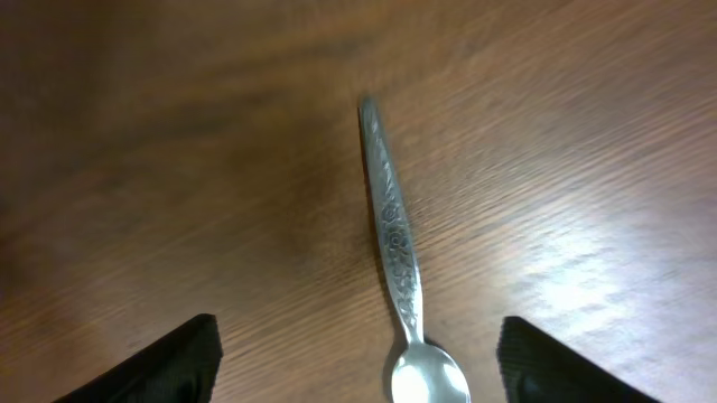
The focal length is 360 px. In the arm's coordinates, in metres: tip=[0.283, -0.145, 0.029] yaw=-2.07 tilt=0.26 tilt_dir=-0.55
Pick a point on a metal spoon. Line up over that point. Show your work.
Metal spoon: at (429, 378)
Spot straight below the gripper: (353, 279)
Offset right in the picture ≈ 0.028 m
Offset up in the picture ≈ -0.039 m
Picture right, in the arm's axes = (cos(yaw), sin(yaw)) = (cos(-2.07), sin(-2.07)) = (-0.479, -0.878)
Picture up, in the arm's axes = (-sin(yaw), cos(yaw)) = (0.878, -0.479)
Move = offset right × picture right + offset up × picture up = 0.028 × (-0.479, -0.878) + (-0.039) × (0.878, -0.479) = (-0.048, -0.006) m
Target = tip + move = (0.283, -0.145) + (-0.048, -0.006) = (0.235, -0.151) m
Distance to move = √((-0.048)² + (-0.006)²) = 0.048 m
Already lined up (within 0.02 m)? 0.048 ≥ 0.02, so no
